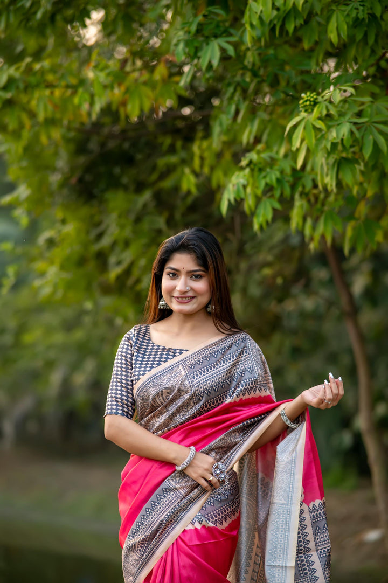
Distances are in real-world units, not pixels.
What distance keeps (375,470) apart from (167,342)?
560 cm

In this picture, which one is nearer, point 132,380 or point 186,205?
point 132,380

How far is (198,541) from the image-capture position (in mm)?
4410

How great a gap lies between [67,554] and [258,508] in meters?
8.96

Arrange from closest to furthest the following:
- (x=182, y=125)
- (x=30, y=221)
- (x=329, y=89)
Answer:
(x=329, y=89), (x=182, y=125), (x=30, y=221)

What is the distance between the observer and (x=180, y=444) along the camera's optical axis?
4547 mm

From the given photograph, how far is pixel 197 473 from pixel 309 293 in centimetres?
765

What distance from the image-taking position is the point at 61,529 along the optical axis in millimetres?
15820

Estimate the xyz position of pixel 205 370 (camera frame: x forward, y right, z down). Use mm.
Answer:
(4605, 40, 272)

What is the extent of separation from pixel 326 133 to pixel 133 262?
428 centimetres

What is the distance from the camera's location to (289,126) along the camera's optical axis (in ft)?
16.5

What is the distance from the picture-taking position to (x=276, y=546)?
446 centimetres

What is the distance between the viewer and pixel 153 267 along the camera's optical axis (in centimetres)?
498

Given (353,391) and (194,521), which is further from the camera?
(353,391)

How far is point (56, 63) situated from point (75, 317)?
10.2 m

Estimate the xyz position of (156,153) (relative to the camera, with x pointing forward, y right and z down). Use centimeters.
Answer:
(997, -28, -103)

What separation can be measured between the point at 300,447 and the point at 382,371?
374 inches

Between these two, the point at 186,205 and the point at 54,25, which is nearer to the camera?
the point at 54,25

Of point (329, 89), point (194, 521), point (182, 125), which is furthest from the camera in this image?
point (182, 125)

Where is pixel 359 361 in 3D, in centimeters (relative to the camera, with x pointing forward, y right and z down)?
(1016, 125, 53)

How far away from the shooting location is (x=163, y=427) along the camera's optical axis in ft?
15.2

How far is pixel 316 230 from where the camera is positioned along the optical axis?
6320 mm

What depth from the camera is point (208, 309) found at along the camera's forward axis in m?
4.86
